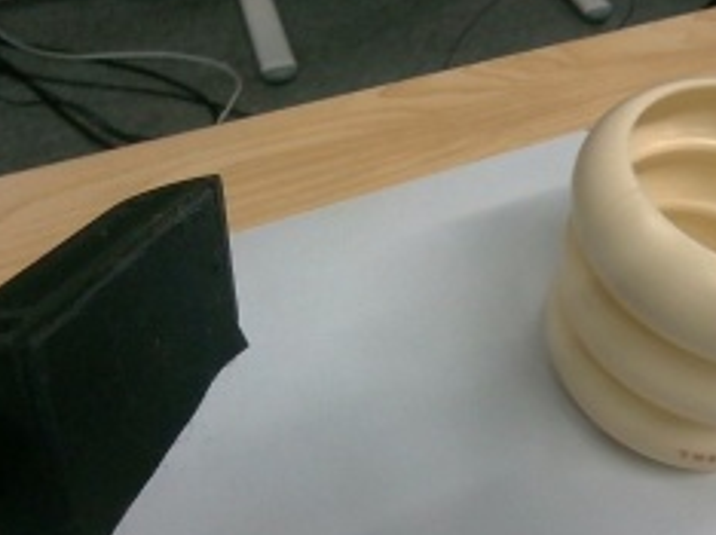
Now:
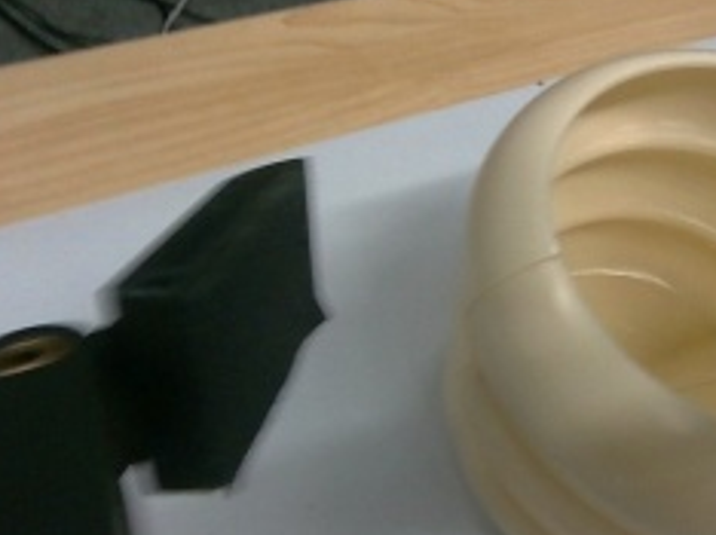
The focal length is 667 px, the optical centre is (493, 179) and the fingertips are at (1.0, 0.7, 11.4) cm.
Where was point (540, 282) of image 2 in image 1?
[633, 205]
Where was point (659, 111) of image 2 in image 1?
[691, 124]
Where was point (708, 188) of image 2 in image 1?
out of view
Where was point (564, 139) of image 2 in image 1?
[633, 128]
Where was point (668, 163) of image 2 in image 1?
[701, 165]
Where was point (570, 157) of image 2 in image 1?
[636, 152]
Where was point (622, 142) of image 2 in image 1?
[668, 144]
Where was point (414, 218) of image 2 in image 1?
[503, 228]
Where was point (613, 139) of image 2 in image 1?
[662, 142]
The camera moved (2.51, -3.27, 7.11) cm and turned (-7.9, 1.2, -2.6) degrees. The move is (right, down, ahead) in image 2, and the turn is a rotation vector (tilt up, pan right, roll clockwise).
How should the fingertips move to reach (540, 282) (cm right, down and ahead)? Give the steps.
Match in image 1: (633, 205)
Lens distortion: small
Corrected for the turn = (633, 205) rotated by (7.9, -1.2, 2.6) degrees = (620, 119)
Shift in y = 119 − 282 = -163 px
Pixels from centre = 119 − 179 = -60 px
Depth = (focal length × move down − pixels from centre × move ahead) / shift = (667 × (-3.27) − (-60) × 7.11) / (-163) = (-2181.09 − (-426.6)) / (-163) = -1754.49 / (-163) = 10.8 cm
Right of the camera = (x − centre x) × depth / focal length = (540 − 493) × 10.8 / 667 = 0.8 cm
Down from the camera = (y − centre y) × depth / focal length = (282 − 179) × 10.8 / 667 = 1.7 cm
From the fingertips = (right, down, depth) − fingertips = (0.8, 1.7, 10.8) − (1.0, 0.7, 11.4) = (-0.2, 1.0, -0.6) cm
If I closed now, would that point be between the fingertips? yes
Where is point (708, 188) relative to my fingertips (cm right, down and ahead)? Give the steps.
Match in image 1: out of view, so can't triangulate
Estimated depth ≈ 17.0 cm
Right of the camera = (x − centre x) × depth / focal length = (708 − 493) × 17.0 / 667 = 5.5 cm
Down from the camera = (y − centre y) × depth / focal length = (188 − 179) × 17.0 / 667 = 0.2 cm
From the fingertips = (right, down, depth) − fingertips = (5.5, 0.2, 17.0) − (1.0, 0.7, 11.4) = (4.5, -0.5, 5.6) cm
If I closed now, would that point be between the fingertips? no
